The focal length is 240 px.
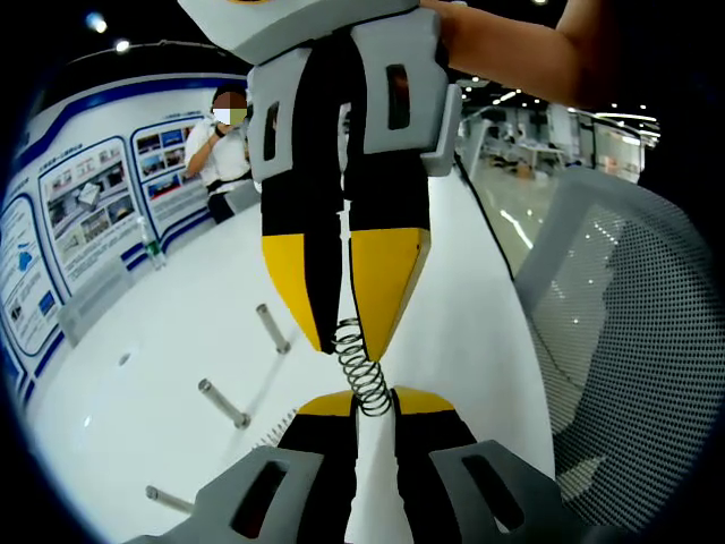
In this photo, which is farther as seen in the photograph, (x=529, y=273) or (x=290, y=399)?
(x=529, y=273)

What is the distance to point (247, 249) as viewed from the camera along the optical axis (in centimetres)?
55.8

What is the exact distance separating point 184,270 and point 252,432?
0.628 m

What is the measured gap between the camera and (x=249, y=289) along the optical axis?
36.9 centimetres

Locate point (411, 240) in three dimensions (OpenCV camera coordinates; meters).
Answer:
(0.011, -0.010, 0.062)

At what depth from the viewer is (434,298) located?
0.878 ft

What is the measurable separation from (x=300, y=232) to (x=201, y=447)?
0.721 feet

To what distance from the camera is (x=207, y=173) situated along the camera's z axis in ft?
3.581

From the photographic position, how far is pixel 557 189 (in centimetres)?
19.7

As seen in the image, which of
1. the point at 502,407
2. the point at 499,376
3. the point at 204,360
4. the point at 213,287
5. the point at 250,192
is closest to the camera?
the point at 502,407

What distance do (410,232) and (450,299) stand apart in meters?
0.217

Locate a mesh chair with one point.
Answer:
(612,341)

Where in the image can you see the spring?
(363, 367)

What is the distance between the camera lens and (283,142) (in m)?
0.072

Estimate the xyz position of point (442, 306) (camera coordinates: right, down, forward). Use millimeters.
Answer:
(80, 31, 252)

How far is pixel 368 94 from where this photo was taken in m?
0.059

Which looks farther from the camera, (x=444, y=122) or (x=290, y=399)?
(x=290, y=399)

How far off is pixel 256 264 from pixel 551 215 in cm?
50.2

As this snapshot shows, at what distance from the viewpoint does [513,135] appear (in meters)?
4.142
